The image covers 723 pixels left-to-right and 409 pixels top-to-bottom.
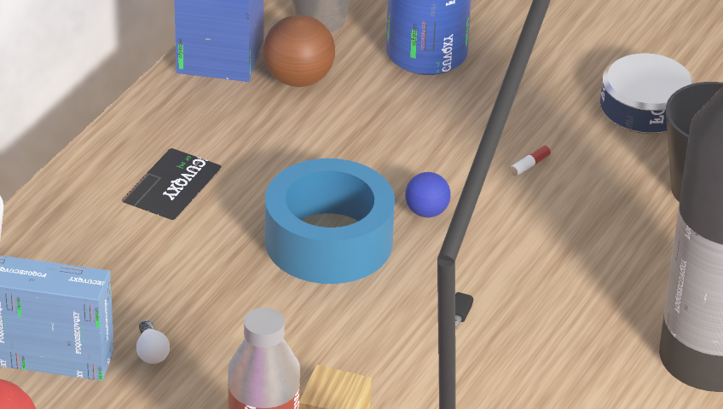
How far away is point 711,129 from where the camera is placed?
1.916 metres

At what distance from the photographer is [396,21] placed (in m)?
2.347

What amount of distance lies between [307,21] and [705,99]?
371 millimetres

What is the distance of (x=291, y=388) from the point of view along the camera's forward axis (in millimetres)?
1893

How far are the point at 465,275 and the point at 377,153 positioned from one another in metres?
0.180

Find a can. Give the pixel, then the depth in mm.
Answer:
[641, 91], 2305 mm

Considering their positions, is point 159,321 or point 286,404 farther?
point 159,321

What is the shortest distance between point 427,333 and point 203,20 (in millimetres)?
407

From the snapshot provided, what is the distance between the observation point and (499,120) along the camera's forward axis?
1.716 meters

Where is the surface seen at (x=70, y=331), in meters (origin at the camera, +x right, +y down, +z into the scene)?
(-0.232, 0.101, 2.015)

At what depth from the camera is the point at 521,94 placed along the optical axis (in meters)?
2.356

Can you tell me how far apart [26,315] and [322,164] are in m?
0.318

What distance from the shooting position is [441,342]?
1.722 m

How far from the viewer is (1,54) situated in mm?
2288

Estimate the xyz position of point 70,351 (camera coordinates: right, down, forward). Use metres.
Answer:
(-0.233, 0.118, 2.029)

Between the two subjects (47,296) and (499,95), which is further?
(47,296)

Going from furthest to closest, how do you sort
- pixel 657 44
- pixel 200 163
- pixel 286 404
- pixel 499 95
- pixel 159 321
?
pixel 657 44
pixel 200 163
pixel 159 321
pixel 286 404
pixel 499 95

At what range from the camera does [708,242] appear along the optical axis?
196.2 centimetres
